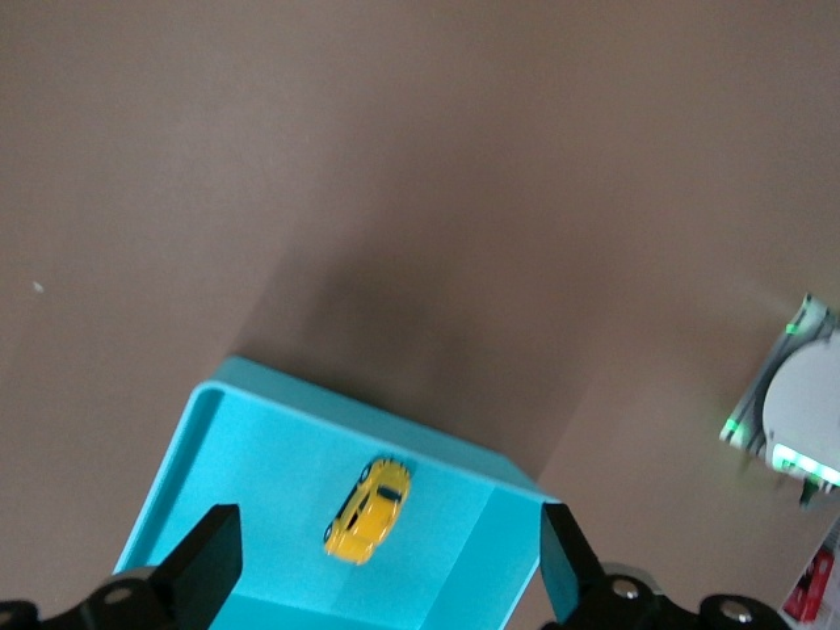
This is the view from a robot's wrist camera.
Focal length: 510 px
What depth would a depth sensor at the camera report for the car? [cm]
46.3 centimeters.
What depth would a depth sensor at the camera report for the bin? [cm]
46.0 centimeters.
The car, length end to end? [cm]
10.6 centimeters.
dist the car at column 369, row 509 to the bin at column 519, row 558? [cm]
14.3 centimeters.
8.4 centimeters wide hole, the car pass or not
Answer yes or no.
Yes.
